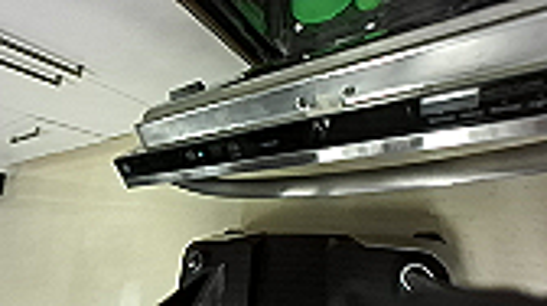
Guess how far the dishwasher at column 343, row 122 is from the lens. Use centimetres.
About 25.9 cm
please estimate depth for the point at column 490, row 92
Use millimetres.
About 222 mm
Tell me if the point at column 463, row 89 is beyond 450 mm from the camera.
Nope
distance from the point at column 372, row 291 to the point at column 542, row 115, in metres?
About 0.462 m
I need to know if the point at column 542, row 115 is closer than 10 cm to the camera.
Nope
